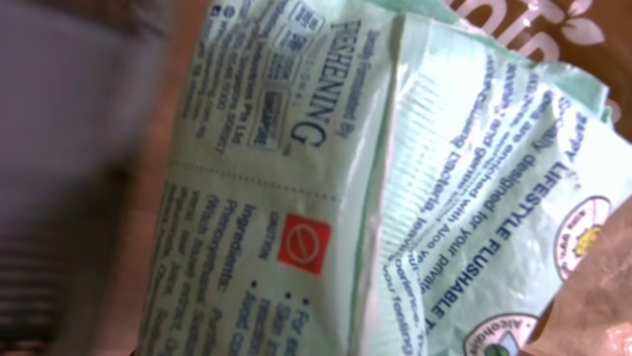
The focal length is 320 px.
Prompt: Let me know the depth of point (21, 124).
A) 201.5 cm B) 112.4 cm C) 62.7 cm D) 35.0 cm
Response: D

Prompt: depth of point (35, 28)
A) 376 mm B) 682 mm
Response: A

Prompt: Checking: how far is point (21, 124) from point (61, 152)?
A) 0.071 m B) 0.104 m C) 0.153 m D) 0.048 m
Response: D

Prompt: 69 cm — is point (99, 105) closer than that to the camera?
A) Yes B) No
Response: A

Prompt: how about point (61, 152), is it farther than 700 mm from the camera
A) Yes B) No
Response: B

